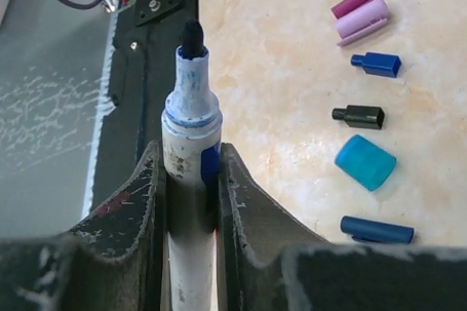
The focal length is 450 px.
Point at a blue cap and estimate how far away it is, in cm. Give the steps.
Position in the image: (364, 160)
Endpoints: (344, 145), (387, 178)
Apparent size = √((387 - 344)² + (178 - 145)²) = 54 px
Real size ≈ 3.3 cm
Depth = focal length · real size / apparent size = 450 · 3.3 / 54 = 27.5 cm
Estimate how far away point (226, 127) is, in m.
0.38
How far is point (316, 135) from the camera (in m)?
0.33
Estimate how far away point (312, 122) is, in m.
0.34
